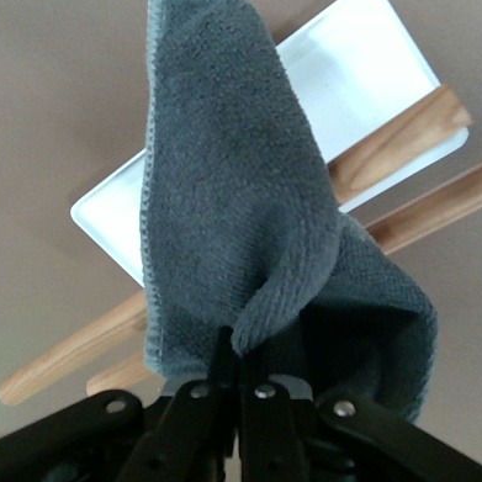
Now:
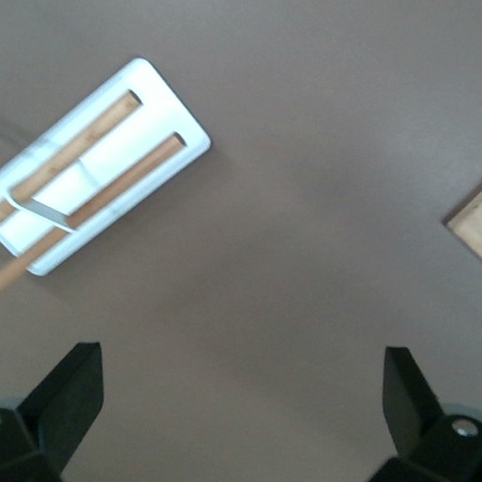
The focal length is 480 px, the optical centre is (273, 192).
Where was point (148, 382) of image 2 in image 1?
hidden
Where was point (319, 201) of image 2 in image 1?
out of view
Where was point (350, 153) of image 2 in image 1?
out of view
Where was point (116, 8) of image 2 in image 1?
out of view
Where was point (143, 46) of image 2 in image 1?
out of view
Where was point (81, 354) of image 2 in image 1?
on the gripper
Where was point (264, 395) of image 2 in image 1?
hidden
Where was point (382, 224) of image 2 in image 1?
out of view
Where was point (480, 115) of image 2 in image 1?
out of view
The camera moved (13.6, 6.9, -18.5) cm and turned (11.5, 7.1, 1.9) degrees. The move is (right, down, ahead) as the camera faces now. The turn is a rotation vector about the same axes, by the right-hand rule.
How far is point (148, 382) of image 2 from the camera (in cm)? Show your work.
Same point in image 1: hidden, so can't triangulate
Depth by eye ≈ 55.0 cm
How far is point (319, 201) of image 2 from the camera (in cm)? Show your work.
Same point in image 1: out of view, so can't triangulate
Depth by eye ≈ 49.3 cm
